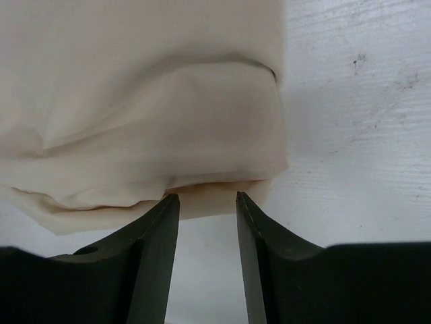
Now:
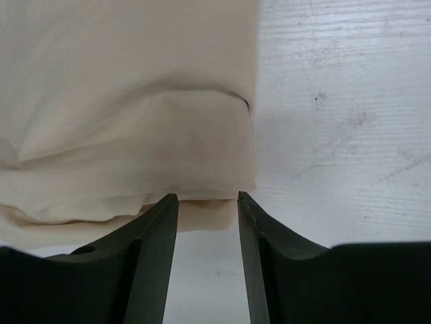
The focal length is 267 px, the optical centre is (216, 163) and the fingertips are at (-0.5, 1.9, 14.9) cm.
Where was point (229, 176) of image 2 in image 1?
[255, 158]
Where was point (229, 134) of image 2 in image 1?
[256, 110]
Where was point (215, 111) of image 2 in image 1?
[239, 86]
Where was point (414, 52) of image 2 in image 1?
out of view
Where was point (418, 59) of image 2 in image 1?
out of view
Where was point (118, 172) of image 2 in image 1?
[138, 157]
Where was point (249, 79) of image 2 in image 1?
[275, 46]
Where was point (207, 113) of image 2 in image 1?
[231, 89]
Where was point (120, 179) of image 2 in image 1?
[140, 165]
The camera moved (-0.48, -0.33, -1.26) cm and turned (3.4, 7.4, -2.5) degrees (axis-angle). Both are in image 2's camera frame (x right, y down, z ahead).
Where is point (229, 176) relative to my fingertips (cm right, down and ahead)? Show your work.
Match in image 1: (255, 158)
Lens distortion: small
Without the rotation = (255, 158) rotated by (-3.4, -7.4, 2.5) degrees = (220, 175)
Shift in x = 220 - 229 = -9 px, too small to triangulate
Depth by eye: about 20.6 cm
Right of the camera = (x - centre x) * depth / focal length = (229 - 216) * 20.6 / 267 = 1.0 cm
Down from the camera = (y - centre y) * depth / focal length = (176 - 163) * 20.6 / 267 = 1.0 cm
From the fingertips = (right, down, depth) - fingertips = (1.0, 1.0, 20.6) - (-0.5, 1.9, 14.9) = (1.5, -0.9, 5.7) cm
Between the fingers? no
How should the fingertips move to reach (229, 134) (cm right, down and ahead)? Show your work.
Match in image 1: (256, 110)
Lens distortion: small
Without the rotation = (256, 110) rotated by (-3.4, -7.4, 2.5) degrees = (223, 128)
Shift in x = 223 - 229 = -6 px, too small to triangulate
Depth by eye: about 20.3 cm
Right of the camera = (x - centre x) * depth / focal length = (229 - 216) * 20.3 / 267 = 1.0 cm
Down from the camera = (y - centre y) * depth / focal length = (134 - 163) * 20.3 / 267 = -2.2 cm
From the fingertips = (right, down, depth) - fingertips = (1.0, -2.2, 20.3) - (-0.5, 1.9, 14.9) = (1.5, -4.1, 5.4) cm
Between the fingers? no
